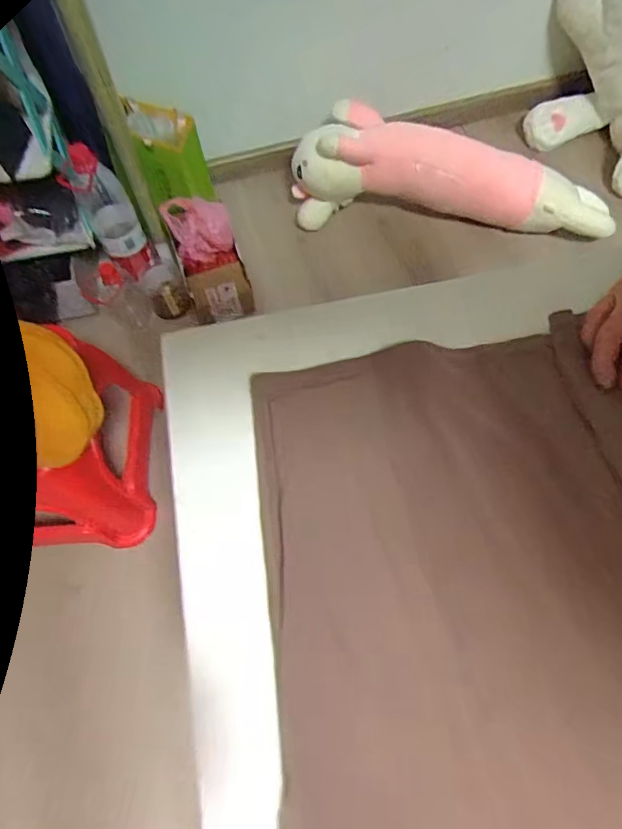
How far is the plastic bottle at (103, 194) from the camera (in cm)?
86.1
